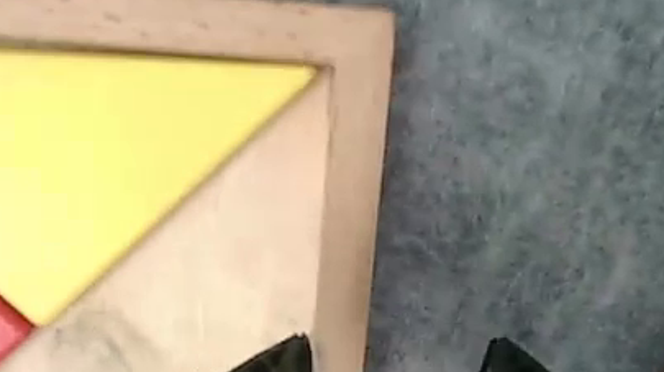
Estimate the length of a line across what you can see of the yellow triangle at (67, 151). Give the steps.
True size ≈ 4.6 cm
Edges: (60, 308), (73, 53)
Size in the image = √((73 − 60)² + (308 − 53)²) = 255 px
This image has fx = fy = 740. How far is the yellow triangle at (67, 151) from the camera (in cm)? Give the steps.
Distance from the camera = focal length × true size / size in the image = 740 × 4.6 / 255 = 13.3 cm
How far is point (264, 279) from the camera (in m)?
0.145
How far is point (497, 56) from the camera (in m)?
0.141
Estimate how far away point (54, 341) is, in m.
0.144
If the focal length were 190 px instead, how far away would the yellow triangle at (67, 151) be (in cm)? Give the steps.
Distance from the camera = focal length × true size / size in the image = 190 × 4.6 / 255 = 3.4 cm
